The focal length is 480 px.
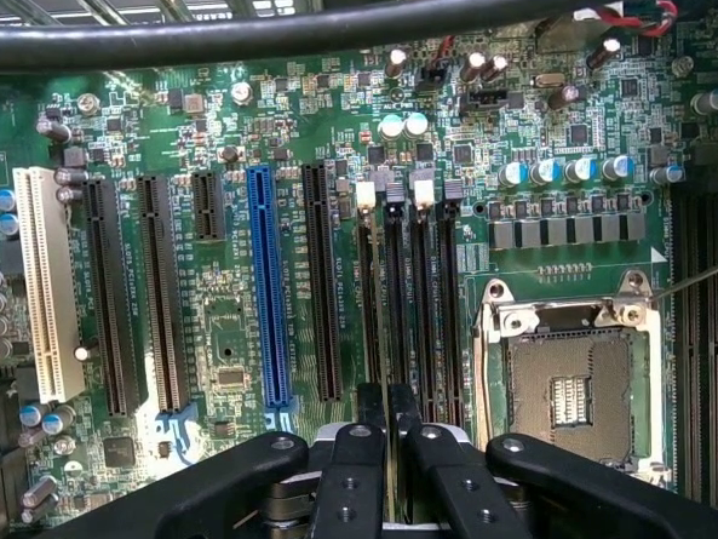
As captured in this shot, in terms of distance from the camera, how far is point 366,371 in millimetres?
189

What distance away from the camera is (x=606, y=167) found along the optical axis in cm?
18.7

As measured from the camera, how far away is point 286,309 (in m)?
0.188

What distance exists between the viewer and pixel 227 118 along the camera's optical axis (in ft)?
0.599

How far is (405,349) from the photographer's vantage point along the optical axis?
0.187m

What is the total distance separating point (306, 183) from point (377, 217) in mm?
30

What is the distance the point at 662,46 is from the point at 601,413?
0.147 metres

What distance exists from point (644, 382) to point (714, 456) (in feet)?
0.142

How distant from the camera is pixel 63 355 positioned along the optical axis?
17.3cm

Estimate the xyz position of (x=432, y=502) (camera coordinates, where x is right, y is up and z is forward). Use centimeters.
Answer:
(1.4, -4.6, 9.3)

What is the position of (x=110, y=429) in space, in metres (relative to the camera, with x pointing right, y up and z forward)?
(-0.100, -0.065, 0.188)

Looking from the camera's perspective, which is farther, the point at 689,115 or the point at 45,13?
the point at 689,115

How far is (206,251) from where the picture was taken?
18.6 cm

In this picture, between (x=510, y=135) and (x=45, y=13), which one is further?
(x=510, y=135)

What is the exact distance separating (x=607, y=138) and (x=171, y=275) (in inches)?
7.03

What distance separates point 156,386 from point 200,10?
146 mm

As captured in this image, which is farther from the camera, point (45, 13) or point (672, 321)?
point (672, 321)

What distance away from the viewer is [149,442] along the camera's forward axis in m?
0.189

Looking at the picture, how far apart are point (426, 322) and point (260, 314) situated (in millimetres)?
64

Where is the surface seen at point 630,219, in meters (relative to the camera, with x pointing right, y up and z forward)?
(0.105, 0.019, 0.185)

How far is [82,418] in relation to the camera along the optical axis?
7.37 inches
